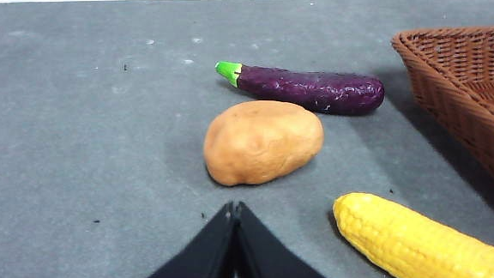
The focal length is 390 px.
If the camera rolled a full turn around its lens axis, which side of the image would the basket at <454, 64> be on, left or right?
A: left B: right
B
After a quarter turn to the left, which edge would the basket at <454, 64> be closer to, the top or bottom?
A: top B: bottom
A
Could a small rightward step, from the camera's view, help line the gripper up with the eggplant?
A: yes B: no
A
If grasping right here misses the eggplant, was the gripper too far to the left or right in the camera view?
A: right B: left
B
